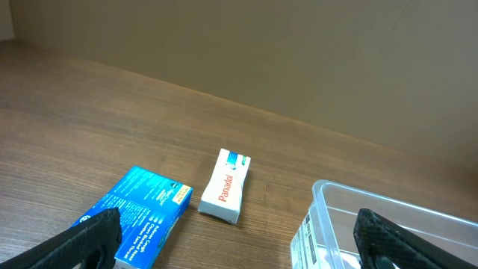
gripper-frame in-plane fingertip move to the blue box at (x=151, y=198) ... 0.094 metres left, 0.104 metres down
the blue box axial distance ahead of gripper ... 0.134 metres
